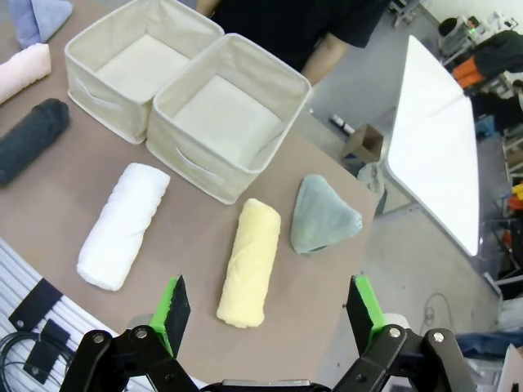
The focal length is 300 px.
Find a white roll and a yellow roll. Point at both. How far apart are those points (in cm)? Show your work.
White roll: at (113, 242), depth: about 41.6 cm
Yellow roll: at (246, 286), depth: about 48.1 cm
Offset across the image: about 21.7 cm
Depth offset = 48.1 - 41.6 = 6.5 cm
Total distance = sqrt(offset across the image^2 + depth offset^2) = sqrt(21.7^2 + 6.5^2) = 22.7 cm
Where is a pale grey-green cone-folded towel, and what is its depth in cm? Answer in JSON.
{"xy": [325, 220], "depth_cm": 52.2}
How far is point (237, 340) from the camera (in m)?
0.51
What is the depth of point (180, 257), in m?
0.52
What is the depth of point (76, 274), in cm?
43.3
